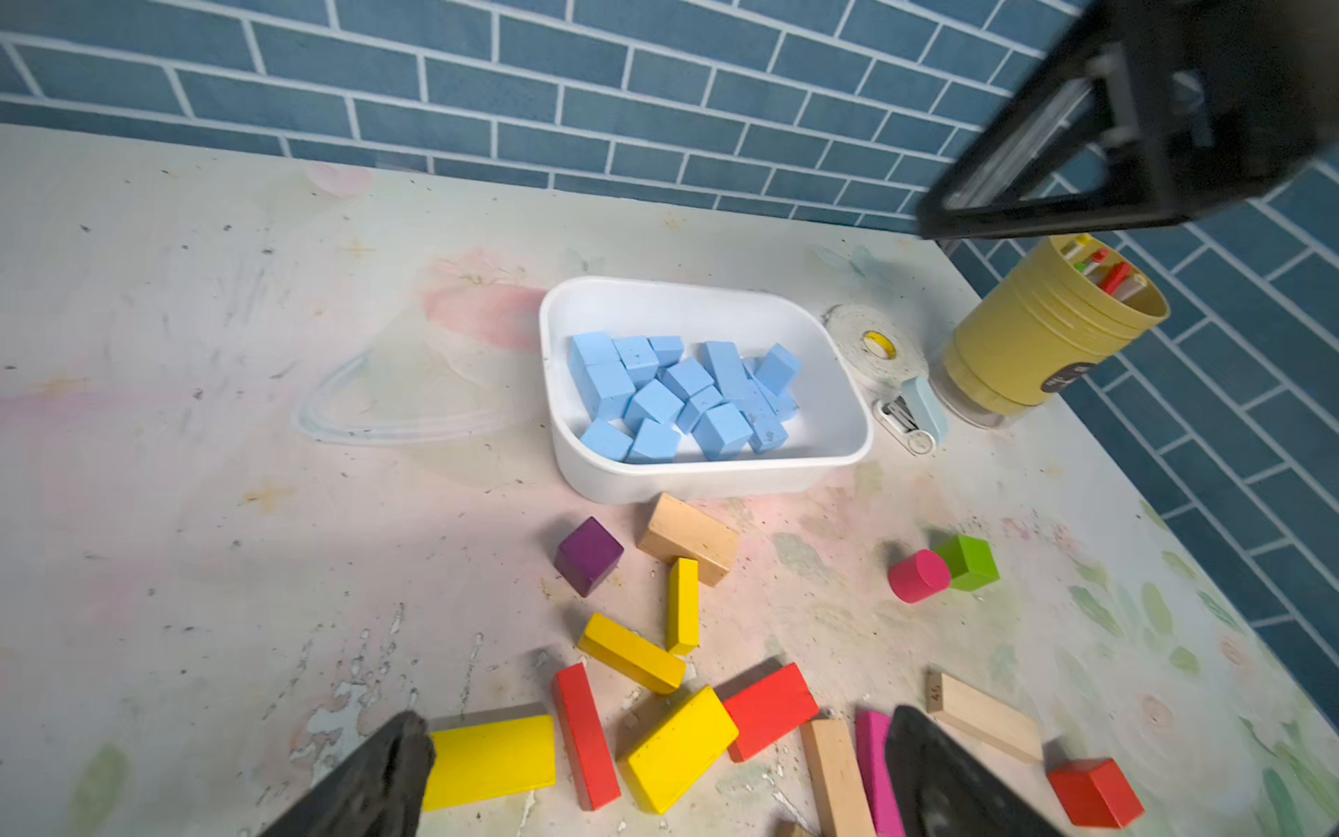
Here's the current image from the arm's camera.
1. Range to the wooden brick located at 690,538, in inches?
11.9 inches
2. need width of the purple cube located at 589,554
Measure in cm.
3.6 centimeters
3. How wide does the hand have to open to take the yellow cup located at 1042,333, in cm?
10.9 centimeters
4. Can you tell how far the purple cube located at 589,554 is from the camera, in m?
0.277 meters
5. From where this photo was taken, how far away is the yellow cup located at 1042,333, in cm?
41.5 centimeters
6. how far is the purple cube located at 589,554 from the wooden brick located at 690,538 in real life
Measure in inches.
2.6 inches
